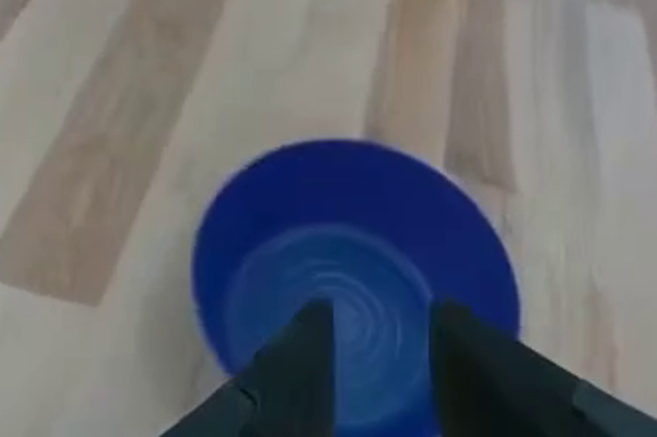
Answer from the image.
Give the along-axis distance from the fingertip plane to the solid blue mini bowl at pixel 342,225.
approximately 164 millimetres
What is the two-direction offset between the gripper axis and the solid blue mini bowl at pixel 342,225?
left by 1 millimetre; down by 49 millimetres
